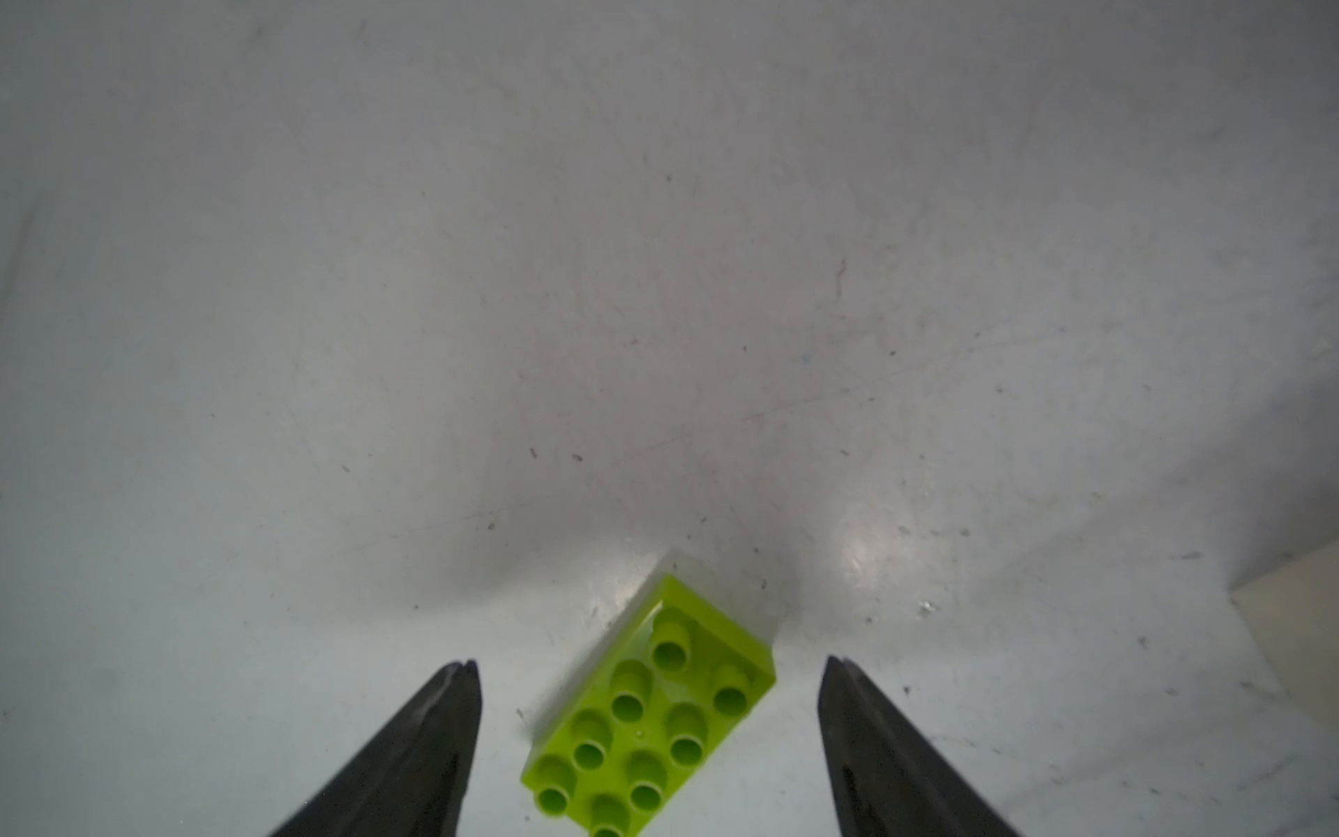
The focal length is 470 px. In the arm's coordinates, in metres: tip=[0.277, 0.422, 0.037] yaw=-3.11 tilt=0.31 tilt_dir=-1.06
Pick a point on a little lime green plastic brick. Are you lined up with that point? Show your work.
Little lime green plastic brick: at (685, 672)
Where the gripper would land: (662, 661)
Offset right in the image ≈ 0.005 m
Offset up in the image ≈ -0.004 m
Image right, in the arm's axes = (cos(yaw), sin(yaw)) = (cos(-3.11), sin(-3.11)) = (-1.000, -0.032)
Image up, in the arm's axes = (-sin(yaw), cos(yaw)) = (0.032, -1.000)
Move = offset right × image right + offset up × image up = 0.005 × (-1.000, -0.032) + (-0.004) × (0.032, -1.000) = (-0.005, 0.004) m
Goal = tip + move = (0.277, 0.422) + (-0.005, 0.004) = (0.272, 0.426) m
Distance to move = √((-0.005)² + 0.004²) = 0.006 m
Lined up (within 0.02 m)? 0.006 < 0.02, so yes
